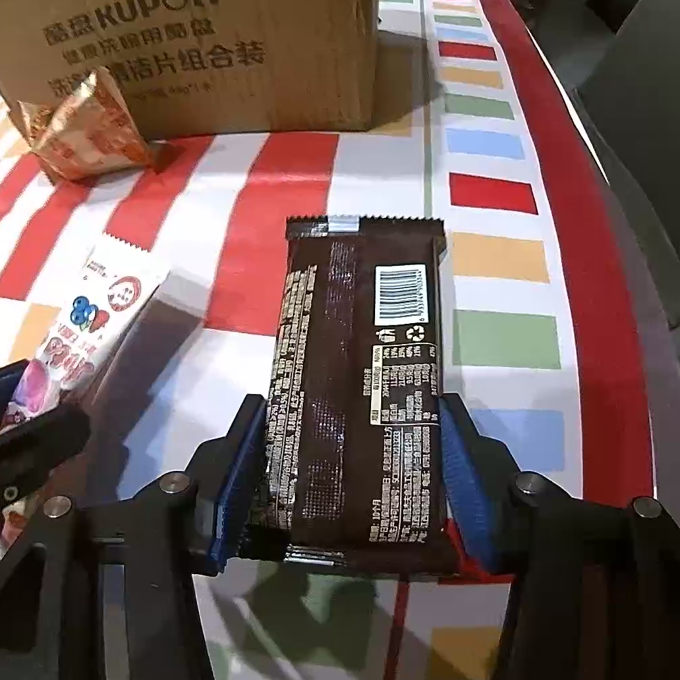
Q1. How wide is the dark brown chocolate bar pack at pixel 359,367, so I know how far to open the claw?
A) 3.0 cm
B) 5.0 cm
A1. B) 5.0 cm

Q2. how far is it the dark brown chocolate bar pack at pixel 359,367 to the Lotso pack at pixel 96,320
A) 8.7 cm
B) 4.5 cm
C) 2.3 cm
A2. A) 8.7 cm

